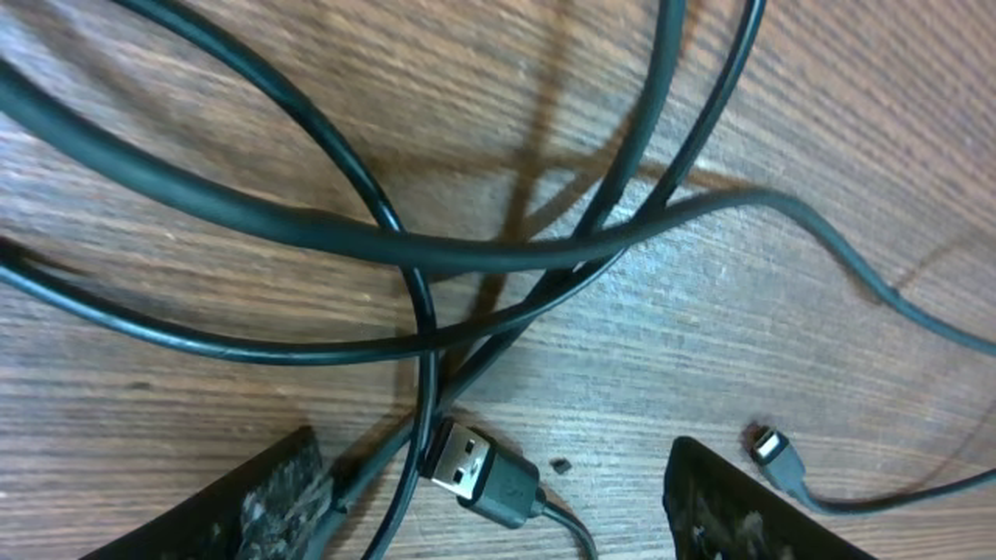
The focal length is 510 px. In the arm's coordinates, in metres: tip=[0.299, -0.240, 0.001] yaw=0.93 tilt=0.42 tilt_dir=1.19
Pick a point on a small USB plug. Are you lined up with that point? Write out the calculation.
Small USB plug: pixel (478, 469)
Where the gripper would land: (469, 420)
Offset right in the image ≈ 0.001 m
Offset up in the image ≈ -0.011 m
Image right, in the arm's axes = (cos(yaw), sin(yaw)) = (cos(0.93), sin(0.93)) = (0.598, 0.802)
Image up, in the arm's axes = (-sin(yaw), cos(yaw)) = (-0.802, 0.598)
Move = offset right · image right + offset up · image up = 0.001 · (0.598, 0.802) + (-0.011) · (-0.802, 0.598) = (0.009, -0.006) m
New position = tip + move = (0.299, -0.240) + (0.009, -0.006) = (0.308, -0.246) m
Length of the move = √(0.009² + (-0.006)²) = 0.011 m
Lined up (within 0.02 m)? 0.011 < 0.02, so yes
